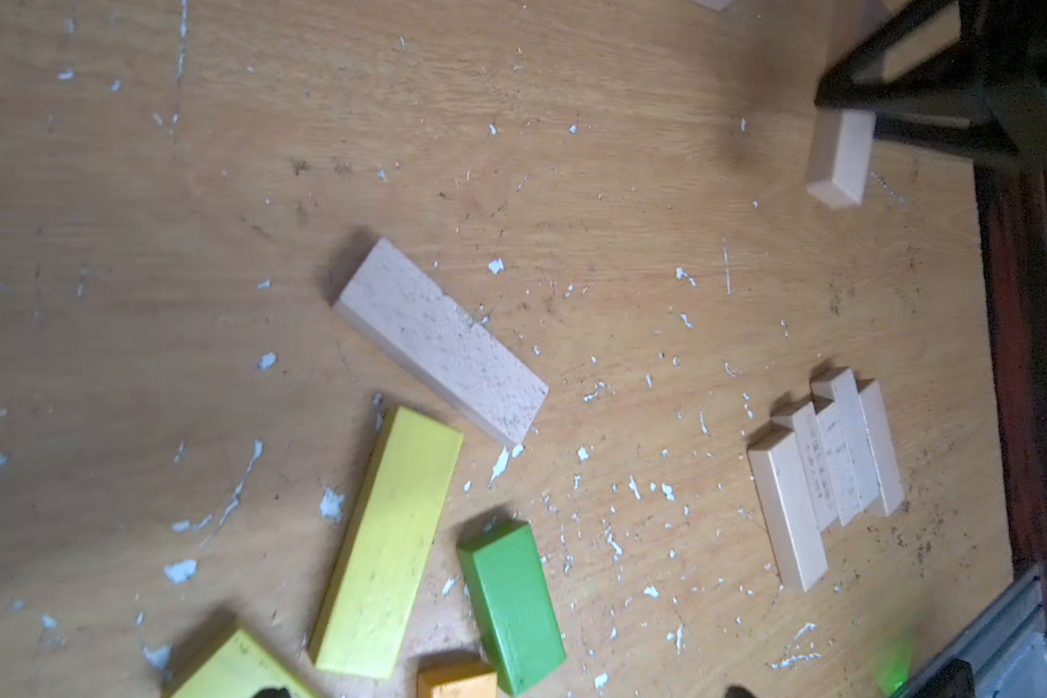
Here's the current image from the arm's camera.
How long is the pale block from one end to the other in cm? -> Approx. 8.9 cm
Please work out how wide the pale block is. In cm, please. -> Approx. 3.2 cm
Tell me how far into the scene the pale block sits, measured from the camera. In cm, please. -> Approx. 19.7 cm
